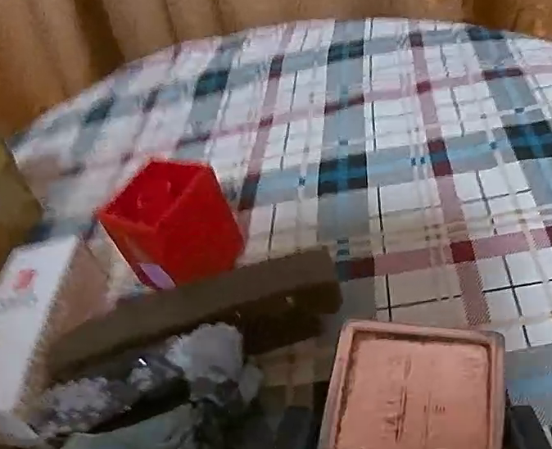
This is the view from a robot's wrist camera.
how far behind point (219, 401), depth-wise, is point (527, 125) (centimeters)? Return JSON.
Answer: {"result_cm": 7.4}
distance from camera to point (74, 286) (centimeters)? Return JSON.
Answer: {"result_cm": 18.1}
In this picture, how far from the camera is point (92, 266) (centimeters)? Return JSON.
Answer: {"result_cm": 19.3}
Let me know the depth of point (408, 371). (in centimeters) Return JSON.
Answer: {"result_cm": 11.3}
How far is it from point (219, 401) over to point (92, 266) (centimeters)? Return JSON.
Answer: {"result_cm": 9.6}
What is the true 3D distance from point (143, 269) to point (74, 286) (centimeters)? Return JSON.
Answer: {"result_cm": 3.0}
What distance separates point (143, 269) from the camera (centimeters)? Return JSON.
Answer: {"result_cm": 17.9}
